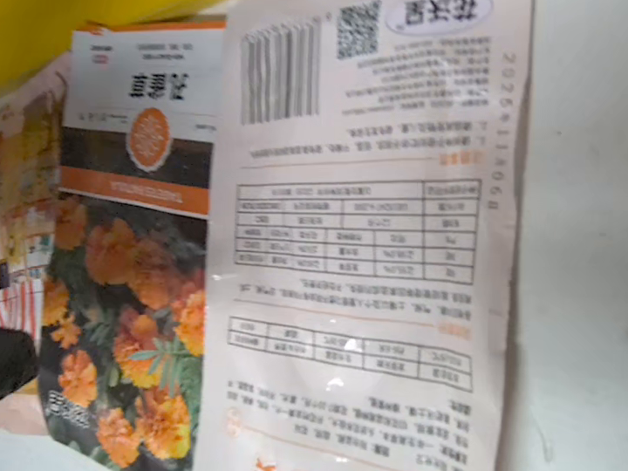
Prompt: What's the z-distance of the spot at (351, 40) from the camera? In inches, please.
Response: 7.1 in.

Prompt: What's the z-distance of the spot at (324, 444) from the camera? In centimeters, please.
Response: Somewhere near 18.3 cm.

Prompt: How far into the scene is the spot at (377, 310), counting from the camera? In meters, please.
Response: Close to 0.173 m.

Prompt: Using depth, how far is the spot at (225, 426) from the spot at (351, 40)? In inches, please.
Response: roughly 5.1 in

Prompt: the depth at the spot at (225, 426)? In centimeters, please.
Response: 21.0 cm or so.

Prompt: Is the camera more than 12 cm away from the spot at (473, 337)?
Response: yes

